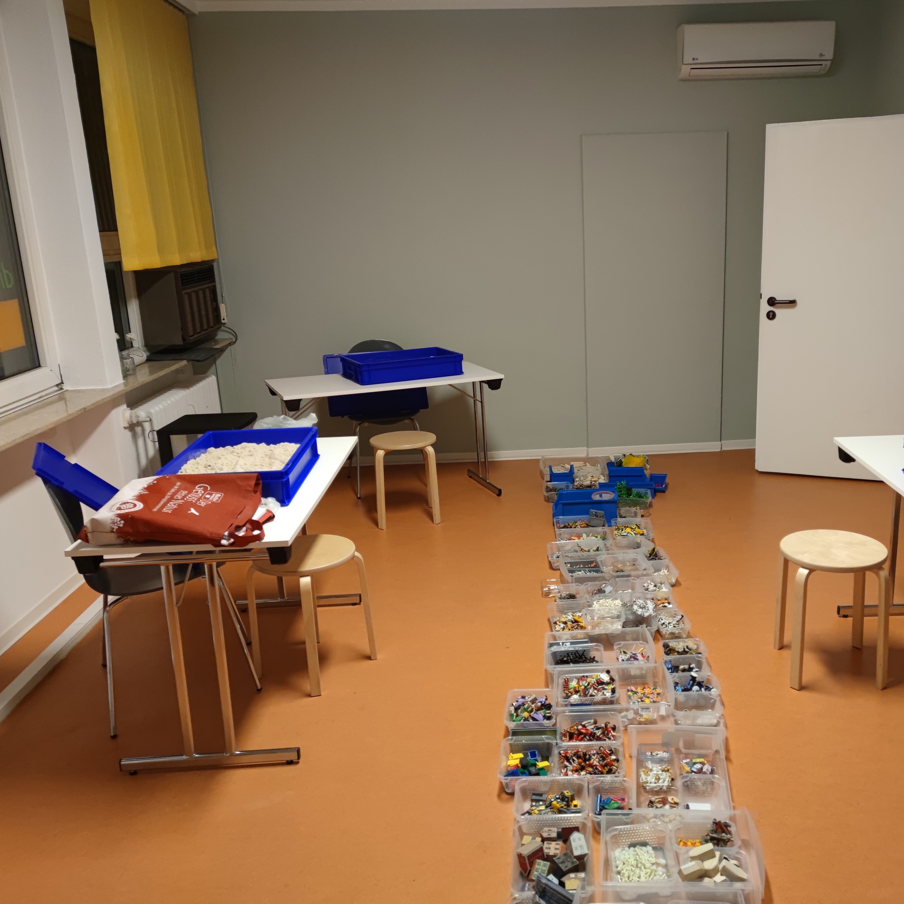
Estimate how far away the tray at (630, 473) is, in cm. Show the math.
Endpoints: (607, 471), (647, 477)
Physical span ≈ 24.0 cm
Span in the image = √((647 − 607)² + (477 − 471)²) = 40 px
Focal length ≈ 850 px
Distance = focal length × physical span ÷ span in the image = 850 × 24.0 ÷ 40 = 510.0 cm
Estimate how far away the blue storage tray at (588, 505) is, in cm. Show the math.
Endpoints: (554, 501), (617, 507)
Physical span ≈ 34.4 cm
Span in the image = √((617 − 554)² + (507 − 501)²) = 63 px
Distance = focal length × physical span ÷ span in the image = 850 × 34.4 ÷ 63 = 464.1 cm
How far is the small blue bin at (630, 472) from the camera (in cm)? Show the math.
Endpoints: (607, 471), (648, 478)
Physical span ≈ 24.3 cm
Span in the image = √((648 − 607)² + (478 − 471)²) = 42 px
Distance = focal length × physical span ÷ span in the image = 850 × 24.3 ÷ 42 = 491.8 cm
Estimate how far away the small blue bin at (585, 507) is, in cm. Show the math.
Endpoints: (552, 504), (617, 506)
Physical span ≈ 35.0 cm
Span in the image = √((617 − 552)² + (506 − 504)²) = 65 px
Distance = focal length × physical span ÷ span in the image = 850 × 35.0 ÷ 65 = 457.7 cm
